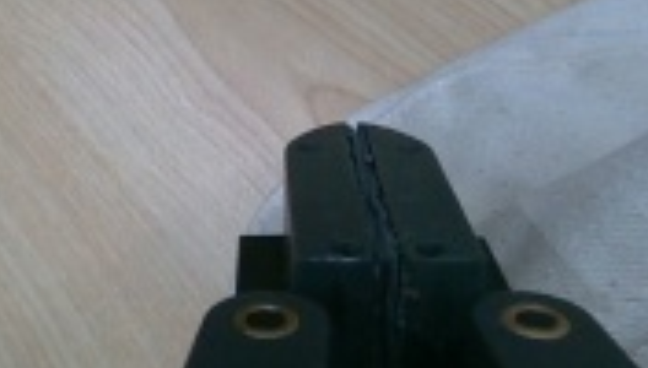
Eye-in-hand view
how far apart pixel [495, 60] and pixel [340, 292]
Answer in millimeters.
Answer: approx. 106mm
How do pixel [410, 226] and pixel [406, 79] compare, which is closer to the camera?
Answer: pixel [410, 226]
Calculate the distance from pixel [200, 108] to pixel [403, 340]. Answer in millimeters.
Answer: approx. 107mm
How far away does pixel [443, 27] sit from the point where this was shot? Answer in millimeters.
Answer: approx. 182mm
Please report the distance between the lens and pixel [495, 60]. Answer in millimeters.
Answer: approx. 175mm
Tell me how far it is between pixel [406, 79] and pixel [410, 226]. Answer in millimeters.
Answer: approx. 95mm
